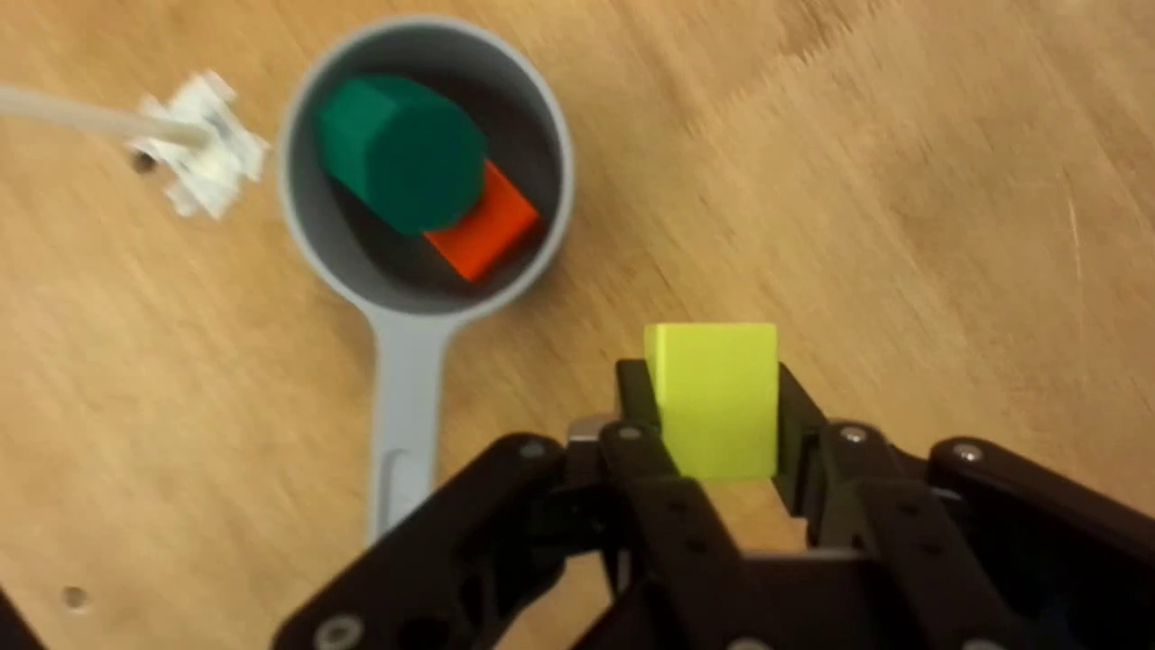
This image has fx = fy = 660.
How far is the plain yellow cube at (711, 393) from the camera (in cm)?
15.1
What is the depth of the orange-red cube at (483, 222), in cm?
21.8
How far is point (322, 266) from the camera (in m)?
0.19
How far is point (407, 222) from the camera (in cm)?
19.2
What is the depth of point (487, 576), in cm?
9.9
